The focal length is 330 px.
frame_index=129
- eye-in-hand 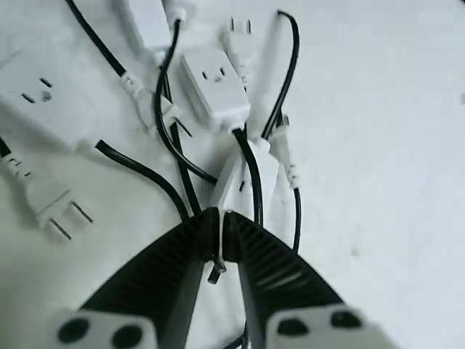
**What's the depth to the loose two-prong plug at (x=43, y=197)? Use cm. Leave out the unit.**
17.0

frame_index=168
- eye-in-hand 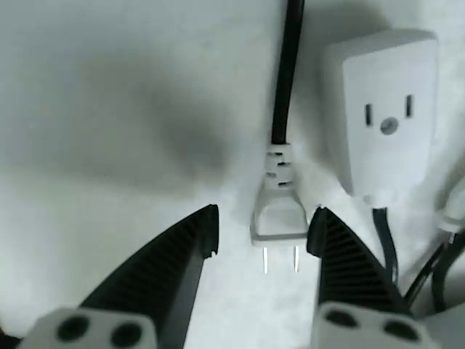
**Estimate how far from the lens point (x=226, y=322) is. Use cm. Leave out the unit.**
15.6

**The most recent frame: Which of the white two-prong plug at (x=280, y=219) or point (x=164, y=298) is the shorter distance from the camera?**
point (x=164, y=298)

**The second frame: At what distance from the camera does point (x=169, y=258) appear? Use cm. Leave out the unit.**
10.1

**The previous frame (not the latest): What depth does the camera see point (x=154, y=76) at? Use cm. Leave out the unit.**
21.4

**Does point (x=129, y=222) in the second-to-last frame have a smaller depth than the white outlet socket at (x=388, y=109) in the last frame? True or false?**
false

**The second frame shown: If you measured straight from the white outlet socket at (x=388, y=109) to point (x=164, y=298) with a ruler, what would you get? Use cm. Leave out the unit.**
8.6

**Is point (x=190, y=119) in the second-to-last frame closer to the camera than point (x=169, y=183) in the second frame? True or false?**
false

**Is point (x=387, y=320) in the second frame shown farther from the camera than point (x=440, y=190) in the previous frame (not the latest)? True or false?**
false

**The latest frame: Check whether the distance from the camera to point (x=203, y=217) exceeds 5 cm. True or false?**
true

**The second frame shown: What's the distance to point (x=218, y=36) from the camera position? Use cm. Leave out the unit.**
11.0

